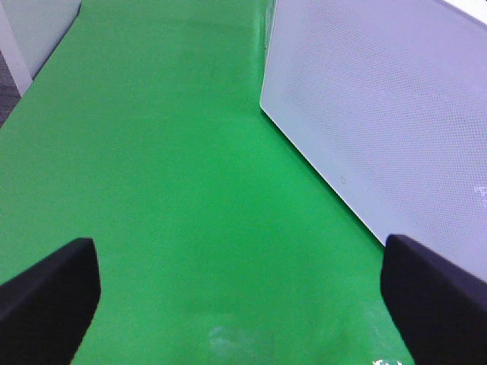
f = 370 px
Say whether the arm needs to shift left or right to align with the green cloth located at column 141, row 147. left
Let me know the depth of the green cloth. about 49 cm
